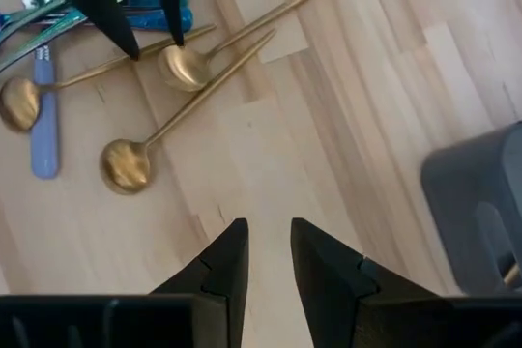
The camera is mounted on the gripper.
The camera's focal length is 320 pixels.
Would the handle at column 43, row 136 survive a crop that discards the right half of the image? Answer: Yes
If you swept your gaze across the photo from one side edge to the other, which edge, right or left, should you start from to reach the handle at column 43, row 136 as late as possible? Answer: Right
From the middle of the image, which direction, right or left, should a sideways sweep go so that it reaches the border having never met the gold spoon at column 125, row 159? Answer: Right
